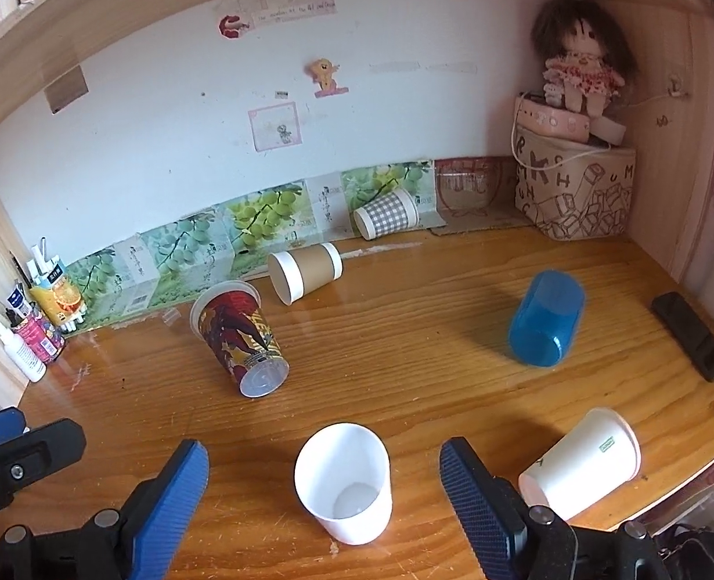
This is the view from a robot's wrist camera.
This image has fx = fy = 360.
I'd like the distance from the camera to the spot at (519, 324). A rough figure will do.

13 inches

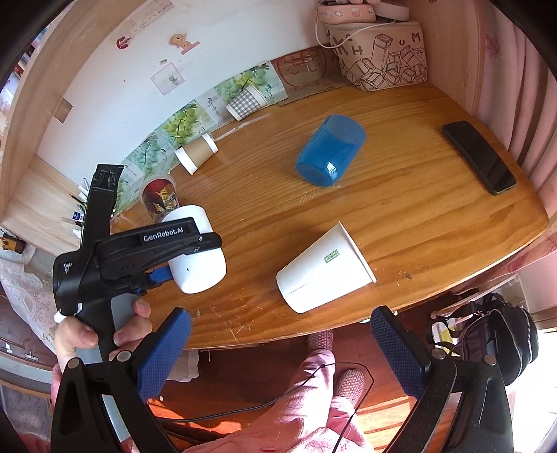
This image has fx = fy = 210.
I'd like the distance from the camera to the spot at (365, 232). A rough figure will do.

10 inches

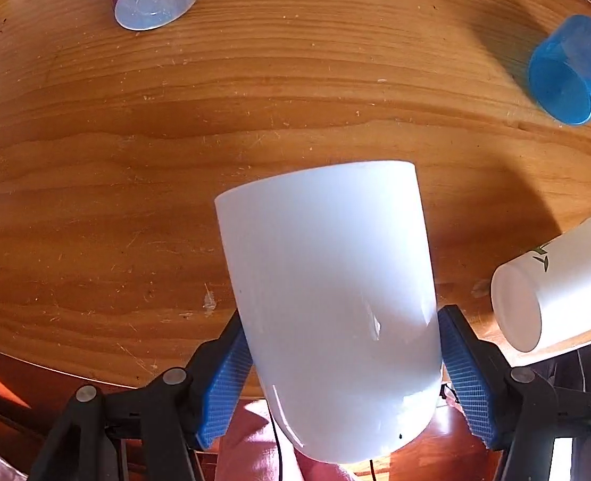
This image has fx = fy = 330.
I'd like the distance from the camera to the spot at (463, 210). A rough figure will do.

7 inches

